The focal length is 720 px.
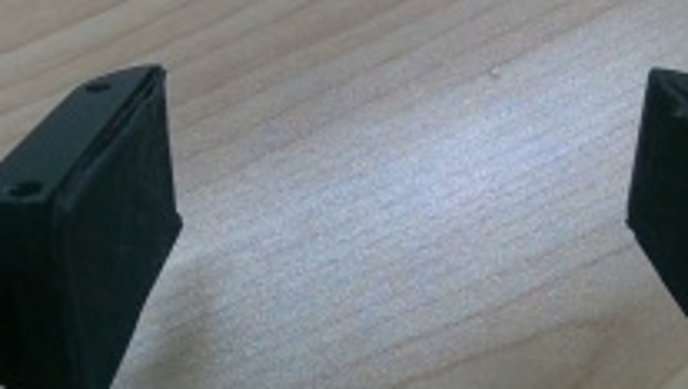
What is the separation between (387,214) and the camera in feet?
0.446

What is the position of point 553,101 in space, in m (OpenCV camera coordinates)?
(0.044, -0.020, 0.149)

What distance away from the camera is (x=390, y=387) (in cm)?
12.3

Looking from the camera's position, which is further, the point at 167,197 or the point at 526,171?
the point at 526,171

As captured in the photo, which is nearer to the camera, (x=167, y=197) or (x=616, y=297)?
(x=167, y=197)

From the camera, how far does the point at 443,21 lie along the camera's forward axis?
156 millimetres

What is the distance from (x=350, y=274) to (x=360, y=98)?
37 millimetres

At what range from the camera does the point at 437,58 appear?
15.2cm

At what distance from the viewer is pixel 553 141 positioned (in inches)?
5.72

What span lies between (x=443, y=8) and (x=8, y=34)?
0.092m

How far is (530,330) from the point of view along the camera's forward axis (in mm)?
129

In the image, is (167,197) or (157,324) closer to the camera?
(167,197)

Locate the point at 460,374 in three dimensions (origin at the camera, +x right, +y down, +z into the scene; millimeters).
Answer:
(20, 30, 125)

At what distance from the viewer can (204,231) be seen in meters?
0.132

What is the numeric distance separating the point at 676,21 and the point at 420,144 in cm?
7.0

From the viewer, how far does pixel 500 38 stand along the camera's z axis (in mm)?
155

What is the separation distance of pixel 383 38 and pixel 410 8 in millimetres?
11

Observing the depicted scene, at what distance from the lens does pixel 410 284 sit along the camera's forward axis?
5.15 inches

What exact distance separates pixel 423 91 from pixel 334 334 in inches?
2.09

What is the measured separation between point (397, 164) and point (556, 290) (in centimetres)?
3.8

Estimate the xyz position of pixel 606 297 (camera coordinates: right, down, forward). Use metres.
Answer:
(0.048, 0.019, 0.133)
